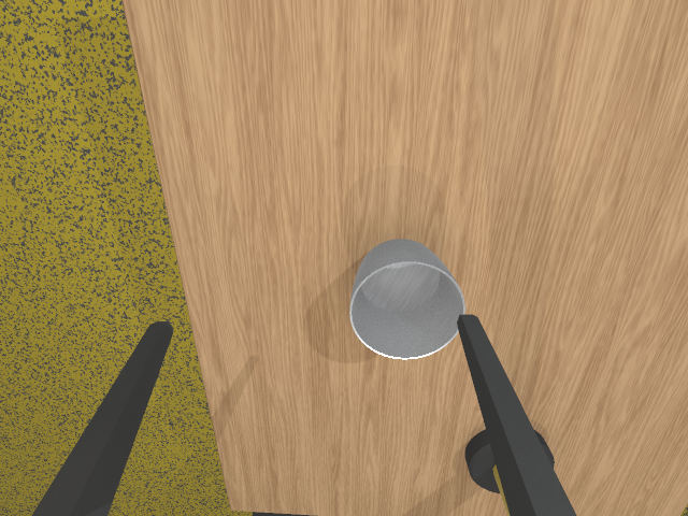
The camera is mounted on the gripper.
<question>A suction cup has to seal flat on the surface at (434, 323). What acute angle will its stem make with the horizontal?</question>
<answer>5°</answer>
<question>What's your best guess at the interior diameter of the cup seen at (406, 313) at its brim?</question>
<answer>0.081 metres</answer>
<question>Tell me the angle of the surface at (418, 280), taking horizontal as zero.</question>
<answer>0°</answer>
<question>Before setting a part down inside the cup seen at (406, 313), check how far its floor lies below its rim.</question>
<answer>0.058 metres</answer>
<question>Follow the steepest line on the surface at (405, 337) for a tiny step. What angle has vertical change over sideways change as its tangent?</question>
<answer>86°</answer>
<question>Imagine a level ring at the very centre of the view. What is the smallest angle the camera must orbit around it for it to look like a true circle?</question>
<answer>24°</answer>
